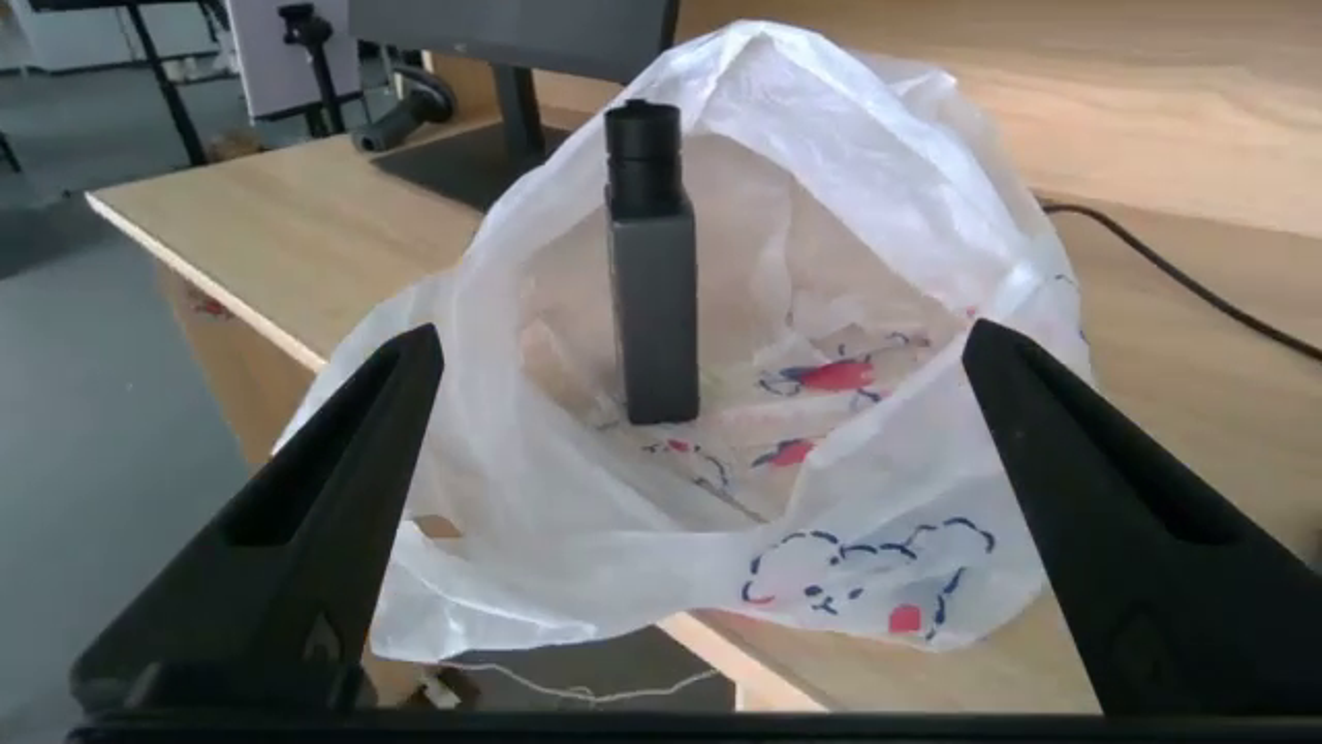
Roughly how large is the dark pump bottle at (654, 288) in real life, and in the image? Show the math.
Physical size ≈ 14.0 cm
Edges: (642, 101), (664, 423)
Size in the image = sqrt((664 - 642)^2 + (423 - 101)^2) = 323 px
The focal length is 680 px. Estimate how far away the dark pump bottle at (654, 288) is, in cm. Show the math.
Distance from the camera = focal length * physical size / size in the image = 680 * 14.0 / 323 = 29.5 cm
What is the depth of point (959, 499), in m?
0.225
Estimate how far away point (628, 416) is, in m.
0.320
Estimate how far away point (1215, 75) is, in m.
0.458
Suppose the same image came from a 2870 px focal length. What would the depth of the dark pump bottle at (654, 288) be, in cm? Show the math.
Distance from the camera = focal length * physical size / size in the image = 2870 * 14.0 / 323 = 124.4 cm
